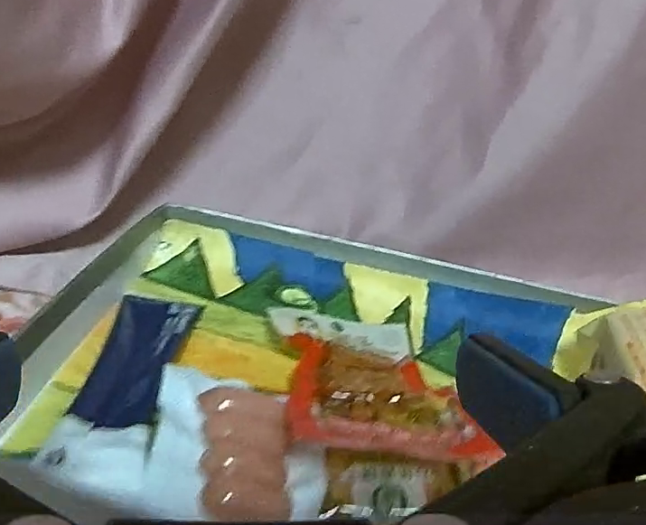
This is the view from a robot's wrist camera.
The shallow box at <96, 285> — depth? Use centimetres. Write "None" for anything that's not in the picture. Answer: About 33.1 centimeters.
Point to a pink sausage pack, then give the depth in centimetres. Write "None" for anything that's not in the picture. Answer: <240, 448>, 23.9 centimeters
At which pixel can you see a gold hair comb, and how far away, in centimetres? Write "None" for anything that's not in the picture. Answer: None
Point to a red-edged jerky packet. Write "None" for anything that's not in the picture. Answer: <376, 403>
